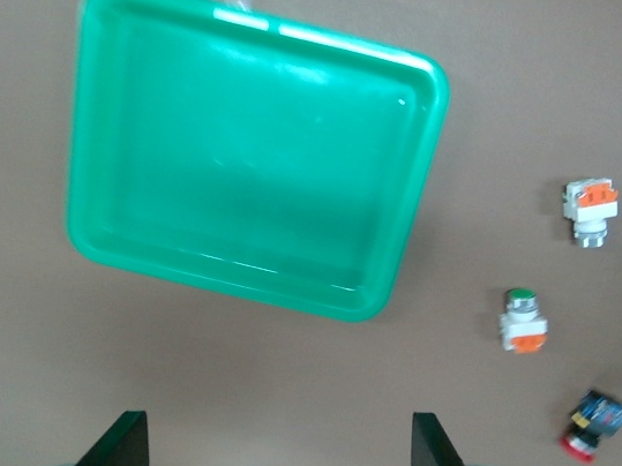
Tell me the distance from the viewpoint to the point at (141,405).
A) 20.9 inches
B) 12.3 inches
A

Work out how far the point at (349,136) is from the green tray at (248,143).
A) 6.7 inches
B) 3.9 inches
B

Find the distance between the green tray at (248,143) and the camera.
A) 33.4 inches
B) 9.2 inches
C) 17.5 inches
D) 63.6 inches
C

Tell me how far into the scene the point at (619,181) sits, measured from the camera.
A) 35.1 inches
B) 17.4 inches
B

Looking at this photo, what's the depth of the point at (205,275)?
A) 12.1 inches
B) 26.6 inches
C) 17.9 inches
D) 8.1 inches
C

Depth of the point at (577,198) from the viewer?
A) 24.6 inches
B) 16.6 inches
C) 36.2 inches
B

